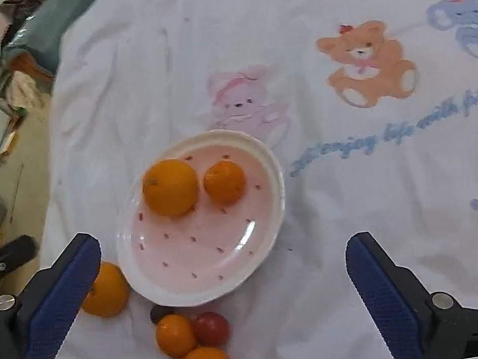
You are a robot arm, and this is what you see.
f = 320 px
(1) For the small orange, is its width over 20 mm? True or false?
Solution: true
(2) Give the 3D distance separating the small orange located at (224, 182) and the pink plate located at (266, 228). Measure in millimeters.
Solution: 63 mm
(3) Give me the depth of the small orange. Measure in millimeters.
Solution: 308 mm
